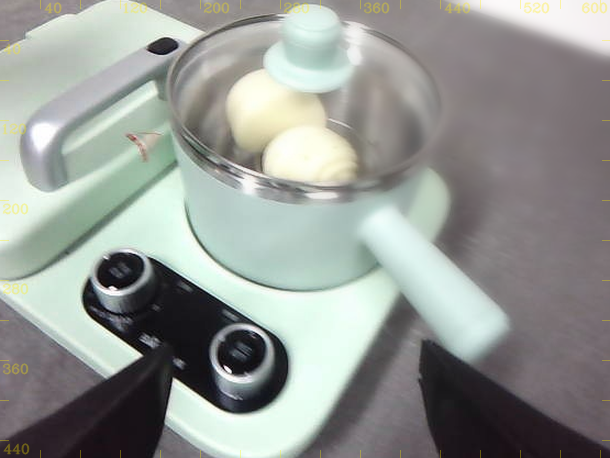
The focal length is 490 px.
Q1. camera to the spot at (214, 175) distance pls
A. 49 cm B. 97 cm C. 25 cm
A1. C

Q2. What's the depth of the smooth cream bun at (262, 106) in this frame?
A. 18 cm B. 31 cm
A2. B

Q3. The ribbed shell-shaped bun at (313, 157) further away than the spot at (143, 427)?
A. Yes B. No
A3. A

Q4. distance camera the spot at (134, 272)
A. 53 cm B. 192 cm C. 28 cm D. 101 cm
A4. C

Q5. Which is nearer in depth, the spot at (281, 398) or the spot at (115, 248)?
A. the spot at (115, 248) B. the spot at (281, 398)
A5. B

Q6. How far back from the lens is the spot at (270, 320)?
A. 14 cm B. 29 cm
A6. B

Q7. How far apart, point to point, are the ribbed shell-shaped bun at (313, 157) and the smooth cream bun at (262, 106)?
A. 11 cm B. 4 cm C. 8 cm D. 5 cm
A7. D

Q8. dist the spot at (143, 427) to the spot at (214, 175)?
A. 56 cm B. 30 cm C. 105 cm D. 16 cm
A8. D

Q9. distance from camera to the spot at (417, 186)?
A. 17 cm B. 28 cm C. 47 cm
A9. B

